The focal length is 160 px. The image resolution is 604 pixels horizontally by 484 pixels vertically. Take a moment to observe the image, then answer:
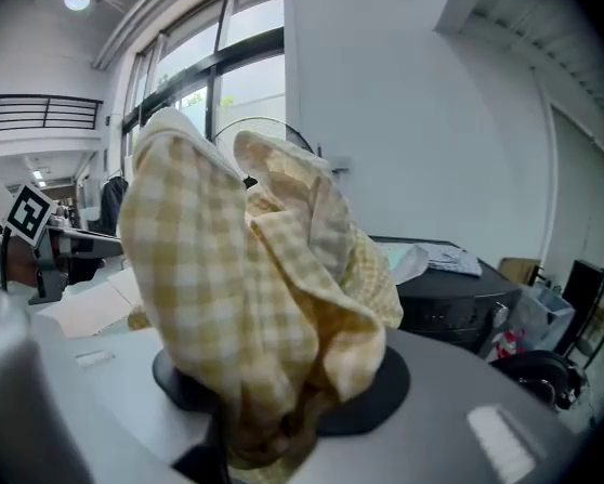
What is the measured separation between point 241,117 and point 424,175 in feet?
5.34

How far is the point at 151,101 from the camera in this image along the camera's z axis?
4.379 feet

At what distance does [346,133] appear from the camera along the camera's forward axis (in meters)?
0.90

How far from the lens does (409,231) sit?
3.243ft

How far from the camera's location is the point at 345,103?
83.5 cm

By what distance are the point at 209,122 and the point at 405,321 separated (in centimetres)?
212.5

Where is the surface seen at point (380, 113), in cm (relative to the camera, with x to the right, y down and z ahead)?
(50.5, -77.3, 80.8)

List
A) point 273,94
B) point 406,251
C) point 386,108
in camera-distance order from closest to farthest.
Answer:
point 406,251 < point 386,108 < point 273,94

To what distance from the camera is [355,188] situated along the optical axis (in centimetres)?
100.0

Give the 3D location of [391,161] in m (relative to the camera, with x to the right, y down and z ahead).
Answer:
(0.557, -0.477, 0.893)

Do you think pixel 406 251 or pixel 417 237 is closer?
pixel 406 251

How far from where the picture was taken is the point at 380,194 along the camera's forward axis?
97.1 cm

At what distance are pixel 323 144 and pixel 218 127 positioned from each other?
125.0 cm

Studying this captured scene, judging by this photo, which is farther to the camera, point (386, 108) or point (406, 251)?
point (386, 108)

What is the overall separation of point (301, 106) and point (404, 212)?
96.1 cm

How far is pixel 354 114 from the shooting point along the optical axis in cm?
84.8

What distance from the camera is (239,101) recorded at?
1.25 metres
